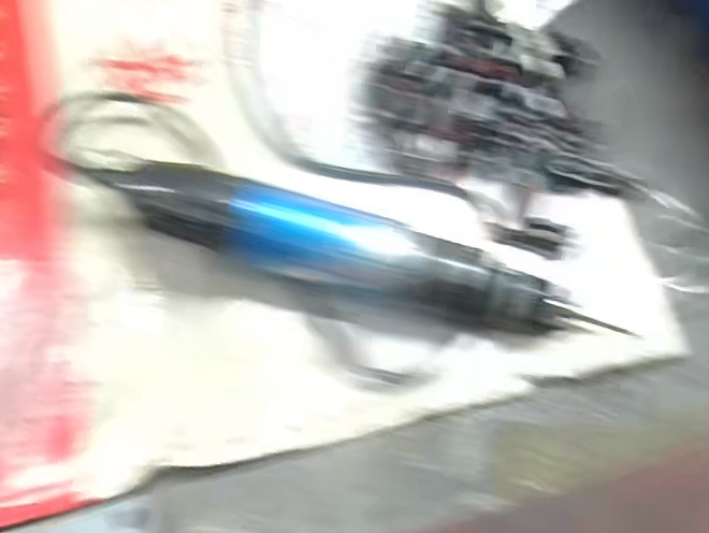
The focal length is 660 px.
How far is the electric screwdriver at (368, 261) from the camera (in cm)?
31.1
